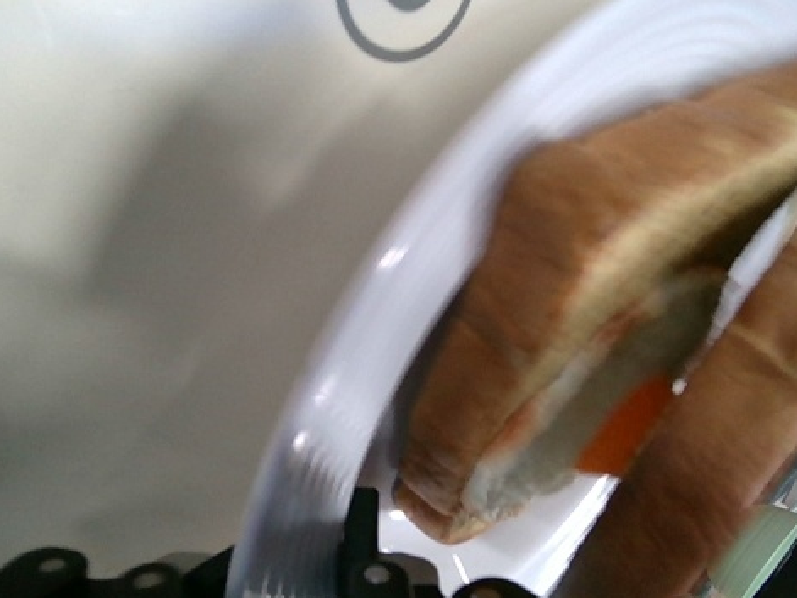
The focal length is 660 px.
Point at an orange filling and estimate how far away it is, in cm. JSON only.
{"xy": [608, 454], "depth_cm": 15.9}
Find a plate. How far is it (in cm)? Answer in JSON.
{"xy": [720, 16], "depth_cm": 12.2}
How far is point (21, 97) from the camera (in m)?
0.092
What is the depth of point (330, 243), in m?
0.142
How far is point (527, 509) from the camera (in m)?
0.201
